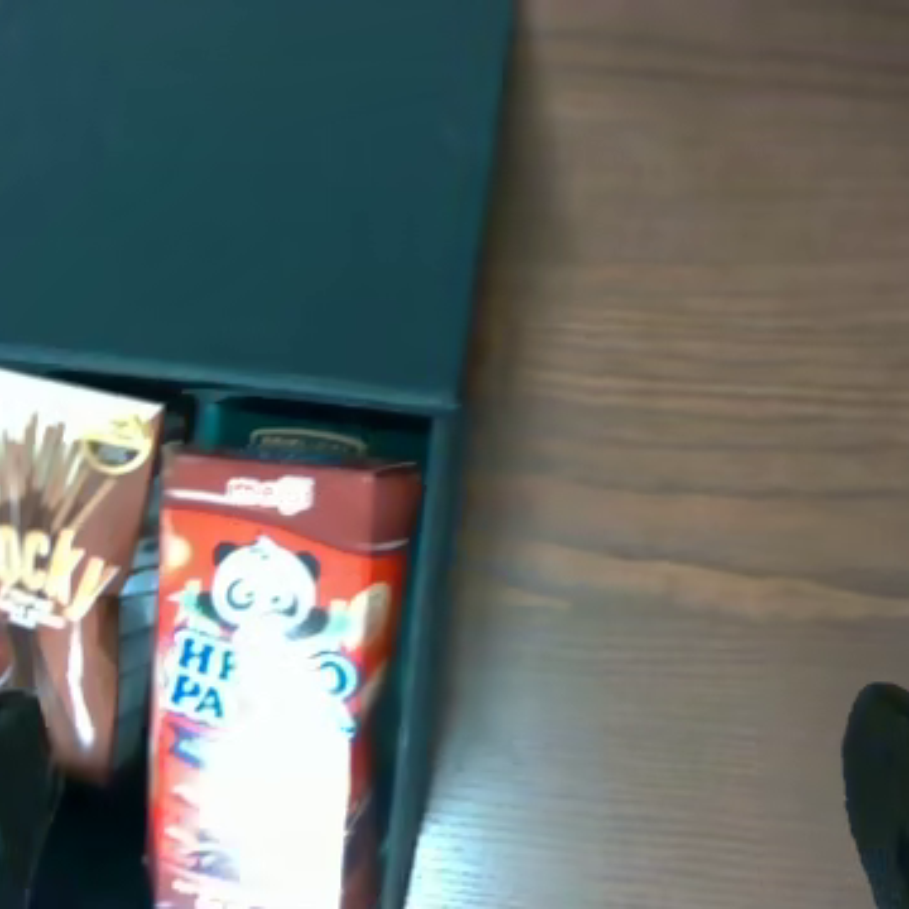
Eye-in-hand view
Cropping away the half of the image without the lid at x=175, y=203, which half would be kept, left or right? left
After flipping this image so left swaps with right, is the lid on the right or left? right
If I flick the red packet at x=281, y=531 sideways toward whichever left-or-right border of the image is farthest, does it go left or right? right
